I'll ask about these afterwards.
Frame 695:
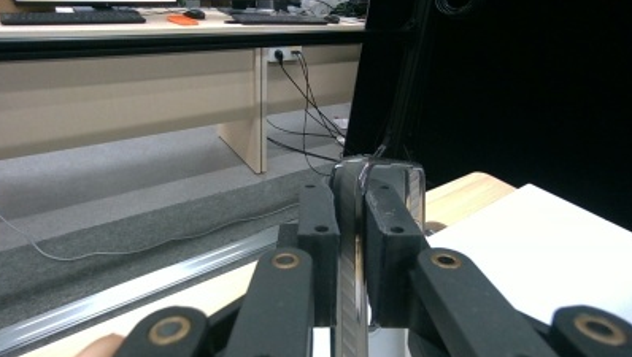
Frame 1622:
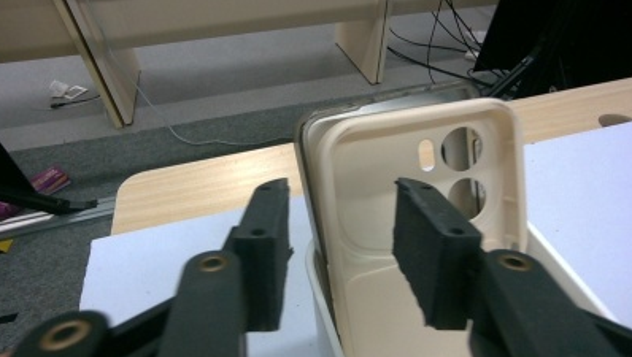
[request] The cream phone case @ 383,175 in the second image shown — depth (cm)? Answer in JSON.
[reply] {"result_cm": 13.3}
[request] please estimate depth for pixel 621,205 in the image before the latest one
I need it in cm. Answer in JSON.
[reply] {"result_cm": 94.8}
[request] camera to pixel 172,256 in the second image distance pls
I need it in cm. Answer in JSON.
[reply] {"result_cm": 25.3}
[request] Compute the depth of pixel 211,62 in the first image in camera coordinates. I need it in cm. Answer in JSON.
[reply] {"result_cm": 143.9}
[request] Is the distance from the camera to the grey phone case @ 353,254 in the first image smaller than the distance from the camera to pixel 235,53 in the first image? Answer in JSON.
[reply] {"result": true}
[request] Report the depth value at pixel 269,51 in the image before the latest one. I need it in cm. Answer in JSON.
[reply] {"result_cm": 151.3}
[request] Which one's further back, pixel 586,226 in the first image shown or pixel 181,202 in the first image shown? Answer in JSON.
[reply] {"result": "pixel 181,202 in the first image shown"}
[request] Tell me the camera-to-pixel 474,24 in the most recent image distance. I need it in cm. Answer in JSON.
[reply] {"result_cm": 173.0}
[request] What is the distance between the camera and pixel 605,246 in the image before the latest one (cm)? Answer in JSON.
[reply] {"result_cm": 49.6}
